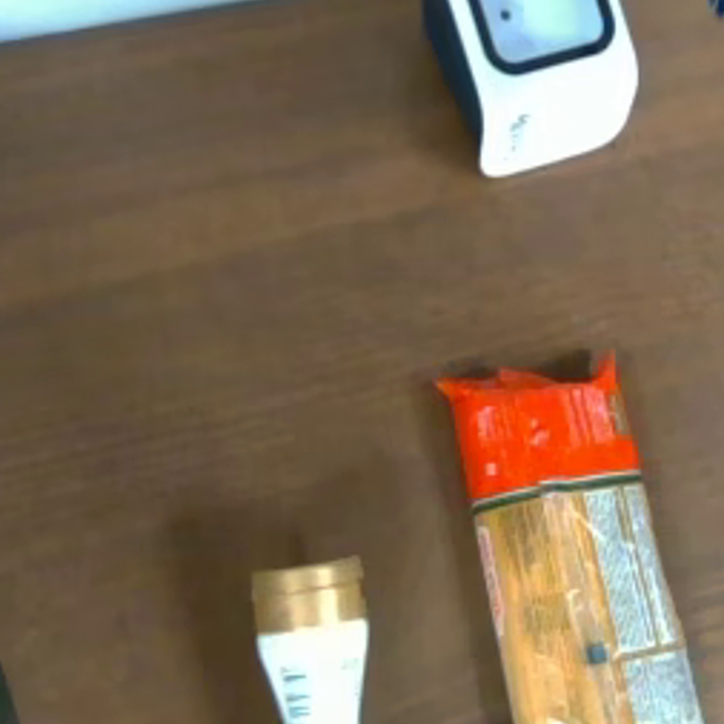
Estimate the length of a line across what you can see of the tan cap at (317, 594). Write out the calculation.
Real size ≈ 4.3 cm
Edge pixels: (256, 603), (358, 588)
Size in pixels = √((358 − 256)² + (603 − 588)²) = 103 px
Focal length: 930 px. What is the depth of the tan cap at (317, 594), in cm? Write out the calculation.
Distance = focal length × real size / size in pixels = 930 × 4.3 / 103 = 38.8 cm
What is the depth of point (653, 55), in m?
0.561
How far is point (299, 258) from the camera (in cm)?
48.9
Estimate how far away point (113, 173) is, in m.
0.487
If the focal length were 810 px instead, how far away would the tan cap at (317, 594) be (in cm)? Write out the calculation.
Distance = focal length × real size / size in pixels = 810 × 4.3 / 103 = 33.8 cm
